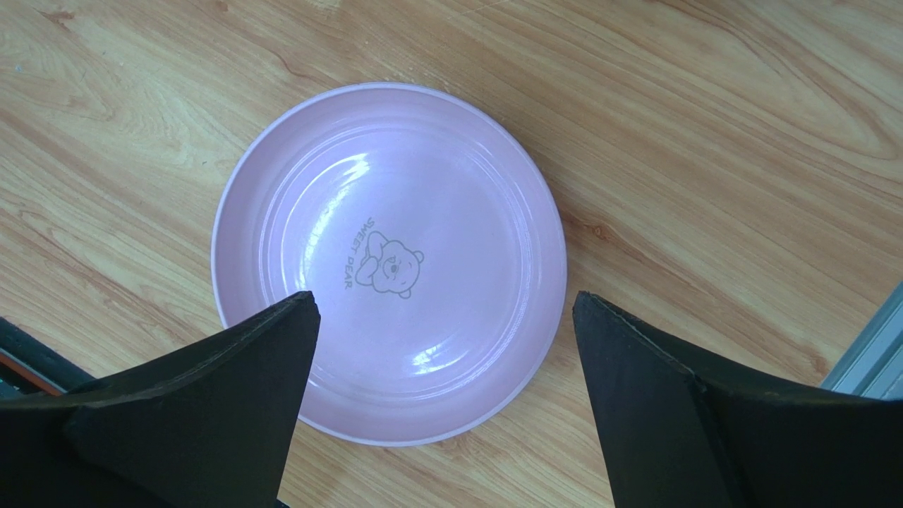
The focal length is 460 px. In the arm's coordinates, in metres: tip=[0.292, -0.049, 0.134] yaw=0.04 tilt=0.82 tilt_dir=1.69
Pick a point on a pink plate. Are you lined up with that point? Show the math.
Pink plate: at (392, 180)
Going straight down, the gripper lands at: (463, 269)
Offset right in the image ≈ -0.040 m
Offset up in the image ≈ 0.052 m
Image right, in the arm's axes = (cos(yaw), sin(yaw)) = (cos(0.04), sin(0.04)) = (0.999, 0.040)
Image up, in the arm's axes = (-sin(yaw), cos(yaw)) = (-0.040, 0.999)
Move = offset right · image right + offset up · image up = -0.040 · (0.999, 0.040) + 0.052 · (-0.040, 0.999) = (-0.042, 0.050) m
Goal = tip + move = (0.292, -0.049) + (-0.042, 0.050) = (0.250, 0.001) m
Distance to move = √((-0.042)² + 0.050²) = 0.065 m
Lined up (within 0.02 m)? 0.065 ≥ 0.02, so no
